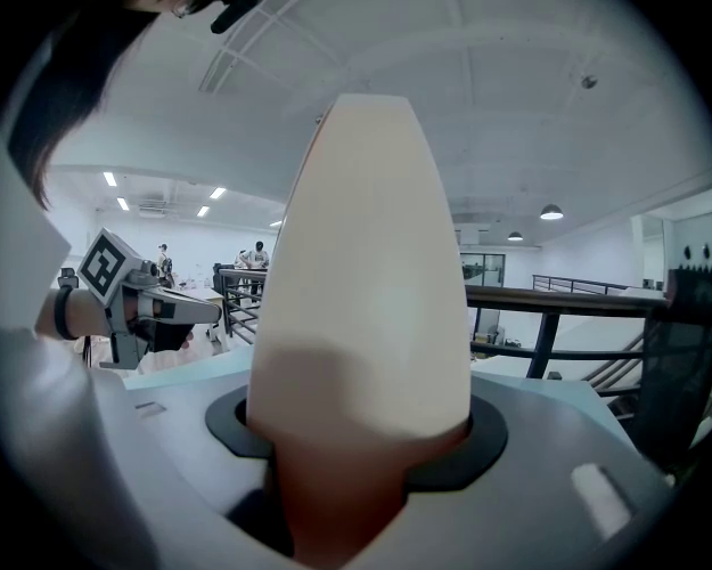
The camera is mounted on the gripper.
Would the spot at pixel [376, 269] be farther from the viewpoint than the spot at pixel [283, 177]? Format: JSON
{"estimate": false}
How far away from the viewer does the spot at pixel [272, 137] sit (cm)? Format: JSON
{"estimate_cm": 184.8}
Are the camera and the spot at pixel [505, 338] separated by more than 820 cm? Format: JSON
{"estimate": false}
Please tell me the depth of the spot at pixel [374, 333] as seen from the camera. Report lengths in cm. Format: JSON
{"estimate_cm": 5.9}
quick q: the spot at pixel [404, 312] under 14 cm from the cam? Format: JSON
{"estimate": true}
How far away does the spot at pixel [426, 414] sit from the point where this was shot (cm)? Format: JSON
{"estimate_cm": 5.3}
